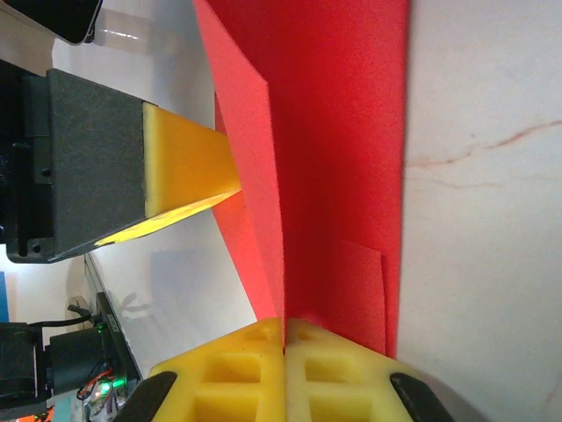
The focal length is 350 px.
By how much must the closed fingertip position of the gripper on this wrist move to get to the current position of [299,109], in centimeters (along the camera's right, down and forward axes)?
(0.4, -6.2, 0.1)

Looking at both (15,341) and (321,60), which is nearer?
(321,60)

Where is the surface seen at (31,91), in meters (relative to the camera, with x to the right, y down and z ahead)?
(-0.082, -0.039, 0.113)

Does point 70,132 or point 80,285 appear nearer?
point 70,132

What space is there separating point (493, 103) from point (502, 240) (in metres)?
0.024

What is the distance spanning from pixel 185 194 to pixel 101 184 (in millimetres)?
26

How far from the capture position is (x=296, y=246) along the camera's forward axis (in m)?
0.099

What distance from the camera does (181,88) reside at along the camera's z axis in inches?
7.27

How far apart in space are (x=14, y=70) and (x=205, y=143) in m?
0.068

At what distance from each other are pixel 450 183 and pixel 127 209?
0.293 feet

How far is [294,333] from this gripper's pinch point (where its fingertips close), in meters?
0.014

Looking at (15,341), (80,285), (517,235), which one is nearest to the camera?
(517,235)

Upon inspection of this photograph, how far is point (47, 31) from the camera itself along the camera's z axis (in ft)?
0.444

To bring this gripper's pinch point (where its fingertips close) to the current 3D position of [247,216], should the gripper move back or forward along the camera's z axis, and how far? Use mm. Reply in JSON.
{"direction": "forward", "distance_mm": 34}

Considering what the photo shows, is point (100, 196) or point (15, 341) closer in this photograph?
point (100, 196)

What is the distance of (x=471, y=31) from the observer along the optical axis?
62 millimetres

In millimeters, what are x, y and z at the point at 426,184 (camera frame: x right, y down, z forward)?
(31, -6, 72)

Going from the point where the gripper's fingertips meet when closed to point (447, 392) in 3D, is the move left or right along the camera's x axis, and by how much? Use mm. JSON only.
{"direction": "right", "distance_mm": 33}

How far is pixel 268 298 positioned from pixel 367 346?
45 millimetres

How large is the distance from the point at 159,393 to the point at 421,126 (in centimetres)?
7.1

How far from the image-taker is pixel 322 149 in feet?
0.301

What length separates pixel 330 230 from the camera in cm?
9.2

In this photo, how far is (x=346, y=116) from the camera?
86mm

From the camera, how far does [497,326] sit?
6.2 cm

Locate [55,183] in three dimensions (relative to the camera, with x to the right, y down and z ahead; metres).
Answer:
(-0.071, -0.009, 0.108)

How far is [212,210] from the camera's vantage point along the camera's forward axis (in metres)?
0.157

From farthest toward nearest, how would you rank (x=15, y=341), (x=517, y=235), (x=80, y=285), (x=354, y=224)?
(x=80, y=285), (x=15, y=341), (x=354, y=224), (x=517, y=235)
